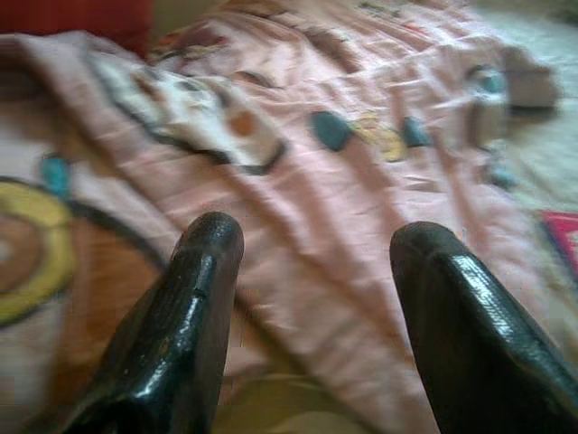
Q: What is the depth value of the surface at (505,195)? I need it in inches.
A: 14.7 inches
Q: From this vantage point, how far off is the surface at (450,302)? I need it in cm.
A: 6.8 centimeters
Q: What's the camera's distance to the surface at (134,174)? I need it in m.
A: 0.220 meters
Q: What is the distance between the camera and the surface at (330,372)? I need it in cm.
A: 22.9 centimeters
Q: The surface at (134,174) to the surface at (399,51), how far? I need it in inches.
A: 24.1 inches
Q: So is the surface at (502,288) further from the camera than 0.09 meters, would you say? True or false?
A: false
